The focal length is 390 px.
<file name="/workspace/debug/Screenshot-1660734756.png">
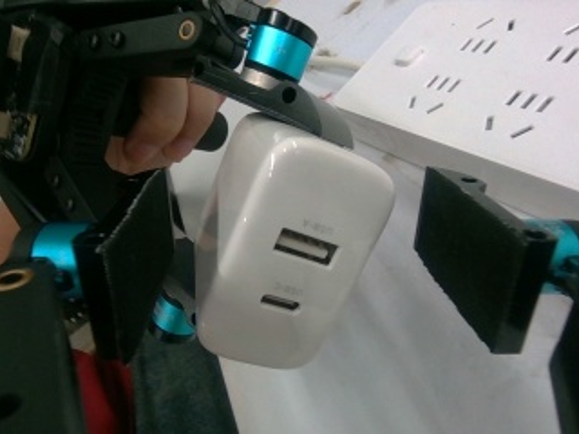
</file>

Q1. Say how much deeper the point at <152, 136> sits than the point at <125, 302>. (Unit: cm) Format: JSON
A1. {"value_cm": 9.0}

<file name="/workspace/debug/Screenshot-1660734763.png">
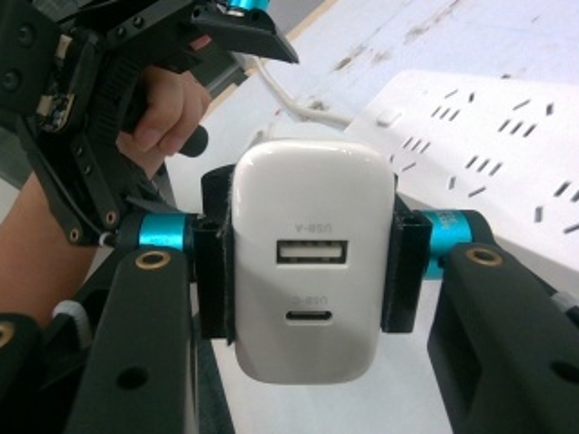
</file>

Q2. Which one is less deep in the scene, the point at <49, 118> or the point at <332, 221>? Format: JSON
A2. {"value": "point at <332, 221>"}

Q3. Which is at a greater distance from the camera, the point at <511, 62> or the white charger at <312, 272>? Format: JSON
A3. {"value": "point at <511, 62>"}

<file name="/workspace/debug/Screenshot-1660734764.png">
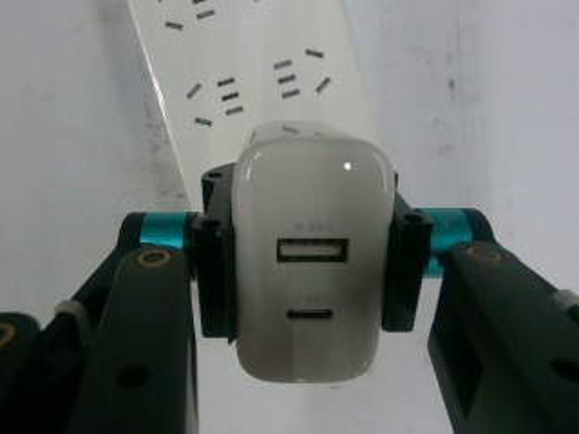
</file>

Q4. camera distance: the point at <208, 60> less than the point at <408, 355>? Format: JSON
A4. {"value": true}

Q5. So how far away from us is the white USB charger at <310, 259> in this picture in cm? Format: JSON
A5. {"value_cm": 9.1}

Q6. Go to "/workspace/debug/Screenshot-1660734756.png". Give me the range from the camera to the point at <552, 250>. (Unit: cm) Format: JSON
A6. {"value_cm": 7.7}

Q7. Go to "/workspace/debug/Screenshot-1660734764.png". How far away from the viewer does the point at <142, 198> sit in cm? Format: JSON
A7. {"value_cm": 20.0}

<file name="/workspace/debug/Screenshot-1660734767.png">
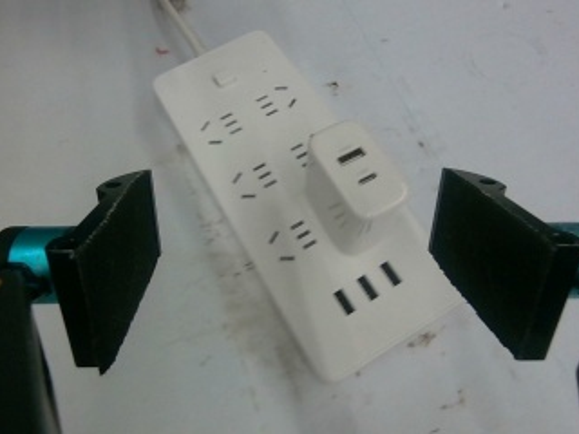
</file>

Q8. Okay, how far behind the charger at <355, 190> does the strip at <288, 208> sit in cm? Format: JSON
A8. {"value_cm": 3.9}

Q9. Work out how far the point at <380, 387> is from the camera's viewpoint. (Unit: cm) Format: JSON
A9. {"value_cm": 20.9}

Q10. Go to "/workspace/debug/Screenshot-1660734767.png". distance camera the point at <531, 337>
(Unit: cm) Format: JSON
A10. {"value_cm": 8.5}

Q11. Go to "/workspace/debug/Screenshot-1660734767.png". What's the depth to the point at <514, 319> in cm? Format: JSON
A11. {"value_cm": 8.8}

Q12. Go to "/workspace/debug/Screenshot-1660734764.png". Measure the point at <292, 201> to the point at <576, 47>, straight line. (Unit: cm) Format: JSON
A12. {"value_cm": 19.9}

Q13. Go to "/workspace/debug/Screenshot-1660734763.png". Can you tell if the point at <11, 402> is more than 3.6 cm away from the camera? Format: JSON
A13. {"value": true}

